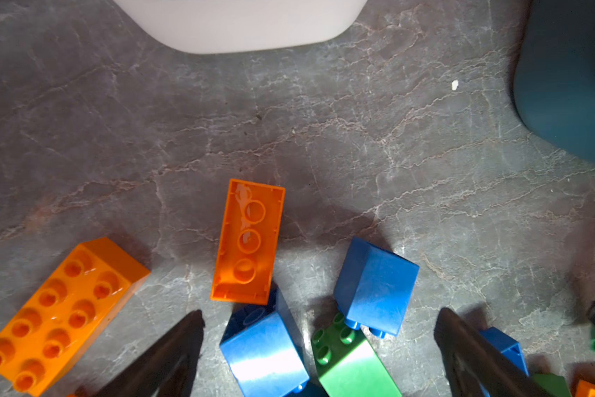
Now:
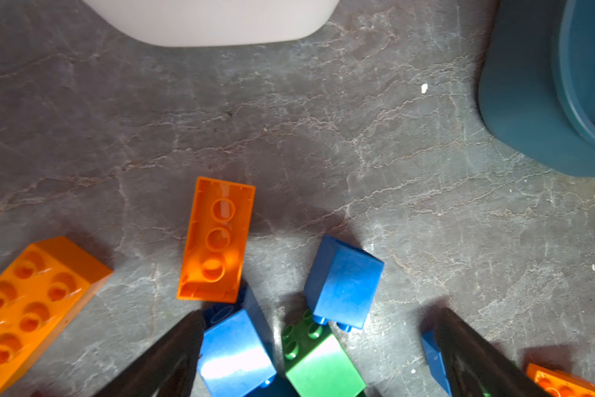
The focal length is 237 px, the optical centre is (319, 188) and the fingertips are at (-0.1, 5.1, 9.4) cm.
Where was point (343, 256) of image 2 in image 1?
[376, 259]
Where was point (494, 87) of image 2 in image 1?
[531, 80]
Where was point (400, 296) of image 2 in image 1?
[433, 302]
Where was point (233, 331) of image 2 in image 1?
[266, 333]
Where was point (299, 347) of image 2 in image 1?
[332, 352]
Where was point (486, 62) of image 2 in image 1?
[521, 55]
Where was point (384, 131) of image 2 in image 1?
[414, 130]
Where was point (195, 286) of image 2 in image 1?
[227, 287]
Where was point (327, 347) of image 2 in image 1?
[360, 353]
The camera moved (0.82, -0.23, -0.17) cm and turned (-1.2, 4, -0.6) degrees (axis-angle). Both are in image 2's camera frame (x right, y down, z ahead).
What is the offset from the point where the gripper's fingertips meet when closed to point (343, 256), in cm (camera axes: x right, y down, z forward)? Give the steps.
In image 1: (376, 259)
Lens distortion: small
Without the rotation = (376, 259) rotated by (1.2, -4, 0.6) degrees = (358, 253)
Shift in x = 358 - 343 = 15 px
Pixels from centre = 358 - 319 = 39 px
Depth = (focal length * move right - pixels from centre * move ahead) / shift = (237 * 0.82 - 39 * (-0.17)) / 15 = (194.34 - (-6.63)) / 15 = 200.97 / 15 = 13.4 cm
Right of the camera ≈ 1.4 cm
Down from the camera ≈ 3.6 cm
Offset = (right, down, depth) - fingertips = (1.4, 3.6, 13.4) - (-0.1, 5.1, 9.4) = (1.5, -1.5, 4.0) cm
Between the fingers? no
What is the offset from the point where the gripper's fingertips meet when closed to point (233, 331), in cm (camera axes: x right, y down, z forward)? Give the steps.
In image 1: (266, 333)
Lens distortion: small
Without the rotation = (266, 333) rotated by (1.2, -4, 0.6) degrees = (248, 328)
Shift in x = 248 - 233 = 15 px
Pixels from centre = 248 - 319 = -71 px
Depth = (focal length * move right - pixels from centre * move ahead) / shift = (237 * 0.82 - (-71) * (-0.17)) / 15 = (194.34 - 12.07) / 15 = 182.27 / 15 = 12.2 cm
Right of the camera ≈ -4.4 cm
Down from the camera ≈ 6.9 cm
Offset = (right, down, depth) - fingertips = (-4.4, 6.9, 12.2) - (-0.1, 5.1, 9.4) = (-4.3, 1.8, 2.8) cm
Between the fingers? no
